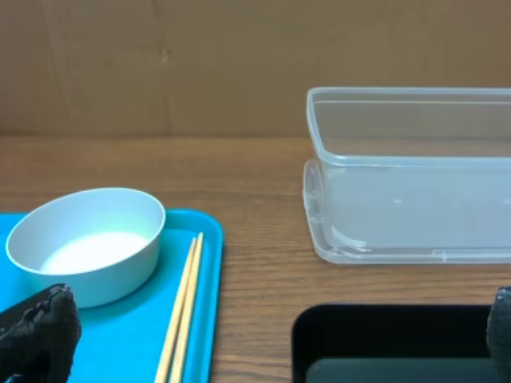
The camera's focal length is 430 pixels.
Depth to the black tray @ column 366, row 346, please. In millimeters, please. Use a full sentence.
In this image, the depth of the black tray @ column 366, row 346 is roughly 287 mm.
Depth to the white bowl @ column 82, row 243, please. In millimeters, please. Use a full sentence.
In this image, the depth of the white bowl @ column 82, row 243 is roughly 395 mm.
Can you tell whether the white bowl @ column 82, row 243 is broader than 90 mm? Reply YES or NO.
YES.
